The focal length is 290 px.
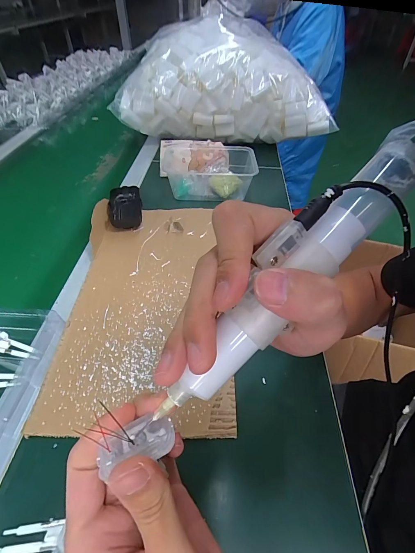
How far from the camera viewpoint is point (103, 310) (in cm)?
36.2

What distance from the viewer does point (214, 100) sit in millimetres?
643

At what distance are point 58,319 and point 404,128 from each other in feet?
1.225

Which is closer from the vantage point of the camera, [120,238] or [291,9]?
[120,238]

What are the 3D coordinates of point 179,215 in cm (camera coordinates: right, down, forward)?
(-4.8, -10.5, 49.6)

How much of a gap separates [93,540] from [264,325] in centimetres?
12.9

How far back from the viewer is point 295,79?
0.616 m

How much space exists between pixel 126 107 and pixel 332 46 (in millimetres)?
790

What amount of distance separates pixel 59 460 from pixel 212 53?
0.725 metres

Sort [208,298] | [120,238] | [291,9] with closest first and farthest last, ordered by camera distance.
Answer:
1. [208,298]
2. [120,238]
3. [291,9]

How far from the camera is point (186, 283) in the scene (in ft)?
1.293

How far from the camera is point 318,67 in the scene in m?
1.001

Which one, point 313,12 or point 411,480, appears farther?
point 313,12

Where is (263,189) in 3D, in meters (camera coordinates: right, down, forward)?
(0.140, -0.217, 0.719)

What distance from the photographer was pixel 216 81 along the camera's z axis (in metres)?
0.625

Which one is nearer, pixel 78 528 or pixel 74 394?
pixel 78 528

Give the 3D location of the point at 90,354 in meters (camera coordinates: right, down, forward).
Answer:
(-0.130, 0.087, 0.321)

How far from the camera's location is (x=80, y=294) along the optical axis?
0.380 m

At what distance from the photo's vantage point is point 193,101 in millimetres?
646

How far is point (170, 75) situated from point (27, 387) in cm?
63.1

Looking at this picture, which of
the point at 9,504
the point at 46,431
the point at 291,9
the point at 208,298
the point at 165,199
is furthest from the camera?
the point at 291,9

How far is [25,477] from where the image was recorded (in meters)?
0.246

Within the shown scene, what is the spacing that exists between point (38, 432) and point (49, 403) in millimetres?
26
